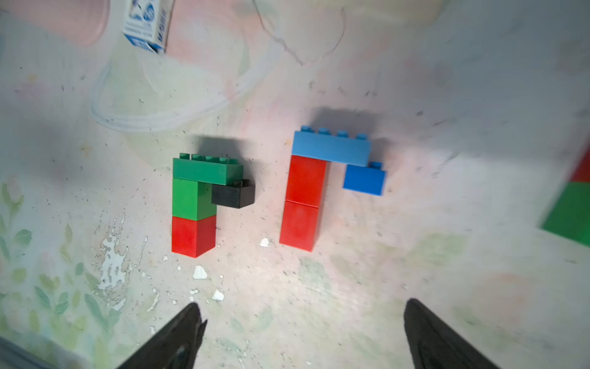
- The small black brick at (x=230, y=196) — how long is it?
- About 1.7in
- Work out how far the dark blue brick at (x=364, y=180) is from the camera's viewpoint.
- About 6.7in
- Guess how far the small black brick at (x=230, y=196) is from the lens.
- About 8.2in
